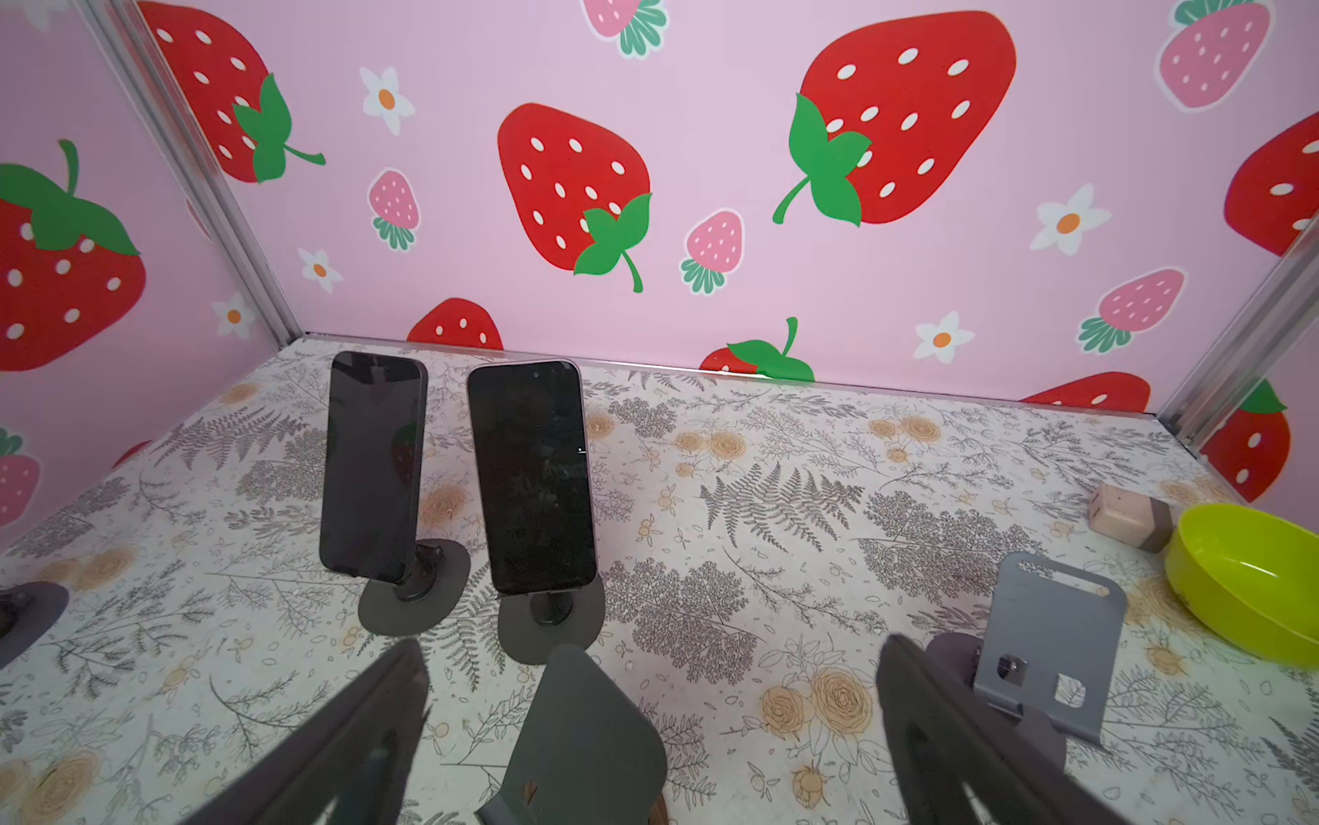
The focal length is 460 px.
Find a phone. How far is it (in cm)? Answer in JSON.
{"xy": [524, 399], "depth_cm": 28.9}
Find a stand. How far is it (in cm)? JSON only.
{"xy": [405, 608], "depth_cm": 36.7}
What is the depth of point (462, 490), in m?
0.458
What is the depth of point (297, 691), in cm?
32.3
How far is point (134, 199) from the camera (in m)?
0.540
